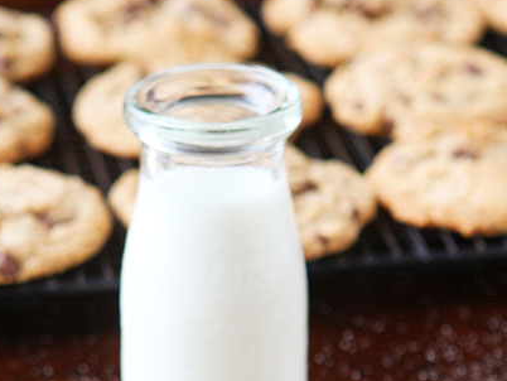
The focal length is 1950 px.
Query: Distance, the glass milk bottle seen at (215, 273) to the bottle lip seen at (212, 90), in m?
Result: Approximately 0.064 m.
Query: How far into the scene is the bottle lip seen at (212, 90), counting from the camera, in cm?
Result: Maybe 65.7 cm.
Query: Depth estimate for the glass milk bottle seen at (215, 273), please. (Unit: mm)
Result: Approximately 645 mm.
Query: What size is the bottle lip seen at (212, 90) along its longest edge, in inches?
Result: I'd put the bottle lip seen at (212, 90) at 2.3 in.
